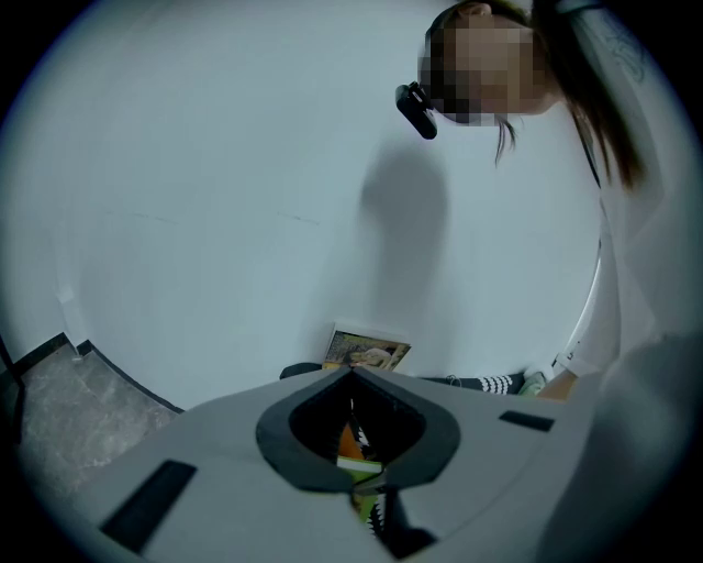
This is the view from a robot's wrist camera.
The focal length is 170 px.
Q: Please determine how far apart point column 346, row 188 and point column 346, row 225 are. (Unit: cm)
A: ~8.1 cm
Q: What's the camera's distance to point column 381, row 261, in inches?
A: I'd say 15.0 in.
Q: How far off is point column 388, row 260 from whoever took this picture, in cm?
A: 38.1 cm or so.
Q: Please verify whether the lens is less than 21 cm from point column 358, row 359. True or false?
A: false
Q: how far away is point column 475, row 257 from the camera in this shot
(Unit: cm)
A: It's 41.5 cm away.
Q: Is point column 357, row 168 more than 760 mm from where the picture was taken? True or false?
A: false
